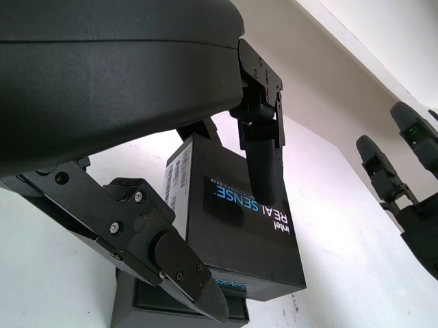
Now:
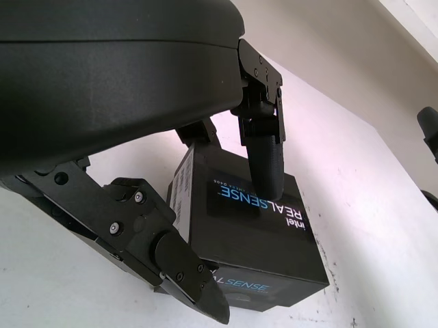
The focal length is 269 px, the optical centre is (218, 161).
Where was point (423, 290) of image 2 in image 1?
[380, 303]
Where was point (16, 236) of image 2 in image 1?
out of view
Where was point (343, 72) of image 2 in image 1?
[305, 96]
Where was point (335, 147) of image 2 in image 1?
[298, 167]
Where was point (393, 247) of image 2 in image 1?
[352, 263]
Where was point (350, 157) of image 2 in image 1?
[313, 177]
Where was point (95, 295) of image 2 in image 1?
out of view
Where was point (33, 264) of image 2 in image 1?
out of view
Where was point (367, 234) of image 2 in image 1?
[327, 251]
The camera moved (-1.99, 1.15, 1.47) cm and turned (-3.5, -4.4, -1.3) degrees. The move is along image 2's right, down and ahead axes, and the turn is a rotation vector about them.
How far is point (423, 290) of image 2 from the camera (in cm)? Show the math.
In image 1: (380, 303)
Lens distortion: small
Corrected for the turn = (380, 303) rotated by (3.5, 4.4, 1.3) degrees = (401, 293)
Parallax in x = 401 - 423 = -22 px
Pixels from centre = 401 - 218 = 183 px
Depth = (focal length * move right - pixels from centre * move ahead) / parallax = (269 * (-1.99) - 183 * 1.47) / (-22) = (-535.31 - 269.01) / (-22) = -804.32 / (-22) = 36.6 cm
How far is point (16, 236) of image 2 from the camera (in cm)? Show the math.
In image 1: out of view, so can't triangulate
Depth: about 13.3 cm
